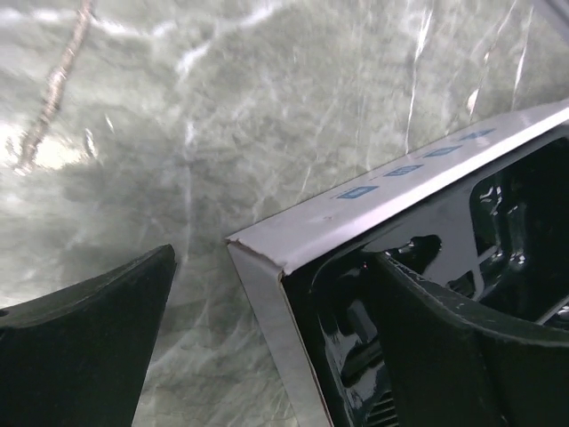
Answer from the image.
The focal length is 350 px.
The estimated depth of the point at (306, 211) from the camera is 16cm.
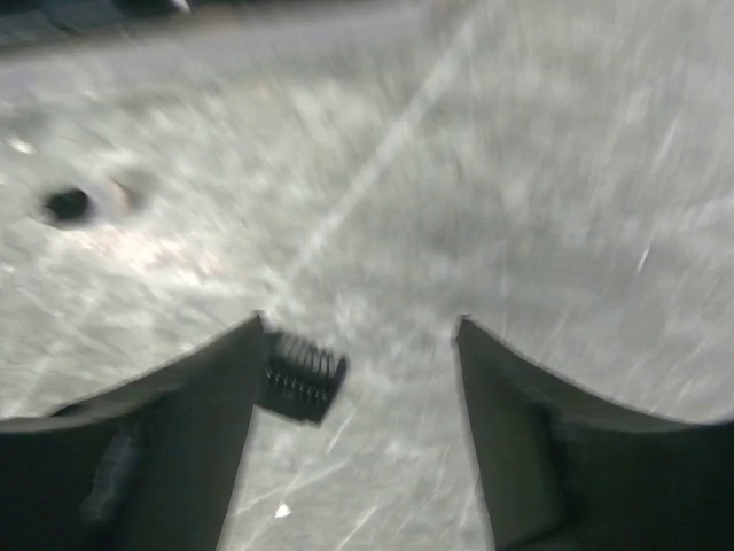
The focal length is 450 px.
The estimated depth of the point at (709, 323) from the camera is 27cm.
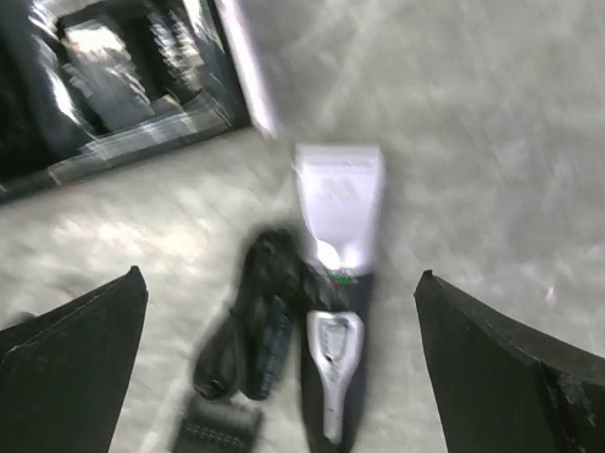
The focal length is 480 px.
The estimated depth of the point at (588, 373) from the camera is 7cm.
